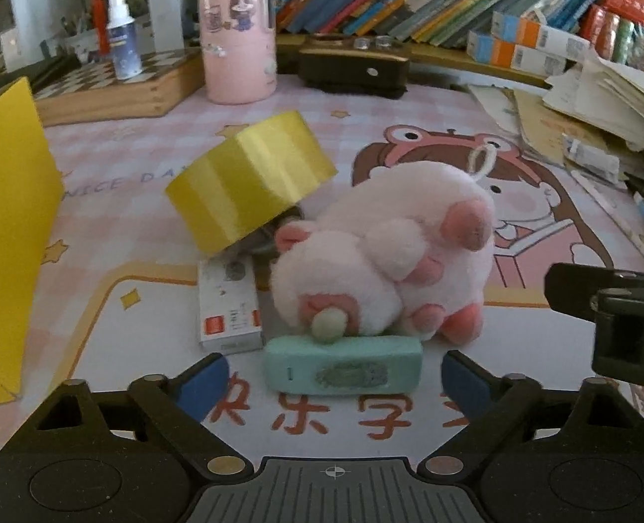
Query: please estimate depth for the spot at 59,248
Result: ~22.7 cm
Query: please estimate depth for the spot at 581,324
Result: ~18.1 cm
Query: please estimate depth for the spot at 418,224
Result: ~13.9 cm
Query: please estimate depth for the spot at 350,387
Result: ~15.1 cm
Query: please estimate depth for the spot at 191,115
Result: ~37.0 cm
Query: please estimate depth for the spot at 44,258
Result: ~22.0 cm
